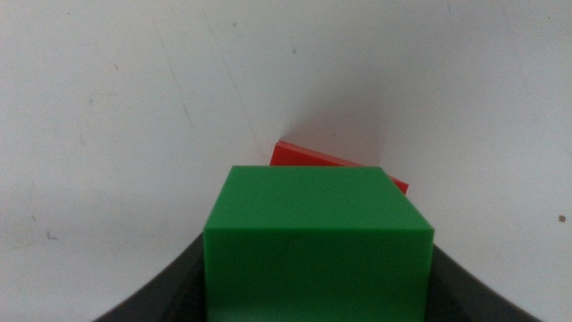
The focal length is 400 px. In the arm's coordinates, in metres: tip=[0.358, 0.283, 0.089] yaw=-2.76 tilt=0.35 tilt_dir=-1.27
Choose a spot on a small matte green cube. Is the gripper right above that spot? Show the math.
Small matte green cube: at (318, 236)
Where the gripper would land: (305, 272)
Error right in the picture ≈ 0.002 m
Error up in the picture ≈ 0.015 m
Picture right, in the arm's axes = (cos(yaw), sin(yaw)) = (cos(-2.76), sin(-2.76)) = (-0.928, -0.372)
Picture up, in the arm's axes = (-sin(yaw), cos(yaw)) = (0.372, -0.928)
Move = error right × picture right + error up × picture up = 0.002 × (-0.928, -0.372) + 0.015 × (0.372, -0.928) = (0.004, -0.015) m
Target = tip + move = (0.358, 0.283) + (0.004, -0.015) = (0.362, 0.268) m
Distance to move = √(0.004² + (-0.015)²) = 0.016 m
Lined up (within 0.02 m)? 0.016 < 0.02, so yes
